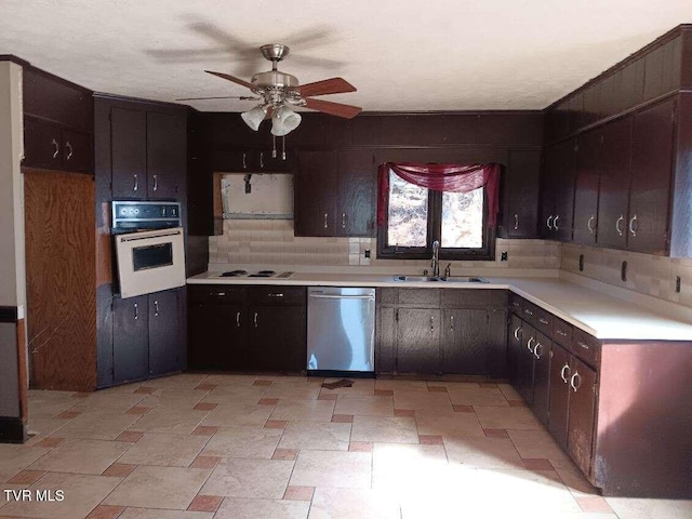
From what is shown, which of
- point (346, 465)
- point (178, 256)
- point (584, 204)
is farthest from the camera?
point (178, 256)

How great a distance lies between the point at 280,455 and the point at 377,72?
8.37 feet

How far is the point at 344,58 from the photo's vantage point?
3.45 m

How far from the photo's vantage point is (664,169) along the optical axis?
2.96 metres

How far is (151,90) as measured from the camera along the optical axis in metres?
4.38

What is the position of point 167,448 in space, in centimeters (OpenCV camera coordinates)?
(-113, 119, 355)

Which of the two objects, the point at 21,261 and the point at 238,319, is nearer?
the point at 21,261

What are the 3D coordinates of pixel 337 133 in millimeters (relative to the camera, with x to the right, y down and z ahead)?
(-75, -1167, 5227)

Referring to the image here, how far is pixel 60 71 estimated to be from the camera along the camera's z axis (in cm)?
387

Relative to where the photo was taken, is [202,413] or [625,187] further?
[202,413]

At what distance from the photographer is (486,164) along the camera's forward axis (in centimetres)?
524

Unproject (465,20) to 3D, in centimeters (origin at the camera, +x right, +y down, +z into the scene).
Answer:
(58, -117, 275)

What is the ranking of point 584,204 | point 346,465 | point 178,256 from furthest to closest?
point 178,256 > point 584,204 > point 346,465

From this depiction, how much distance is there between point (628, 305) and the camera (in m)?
3.83

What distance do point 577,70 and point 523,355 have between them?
82.5 inches

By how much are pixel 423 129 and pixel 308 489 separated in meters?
3.36

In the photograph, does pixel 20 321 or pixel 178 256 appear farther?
pixel 178 256

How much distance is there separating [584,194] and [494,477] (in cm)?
210

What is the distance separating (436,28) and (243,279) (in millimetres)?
2959

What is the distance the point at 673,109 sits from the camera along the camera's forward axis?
9.46 feet

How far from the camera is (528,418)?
4.08 meters

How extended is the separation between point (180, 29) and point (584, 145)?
9.36 ft

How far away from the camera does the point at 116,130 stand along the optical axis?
4.59 metres
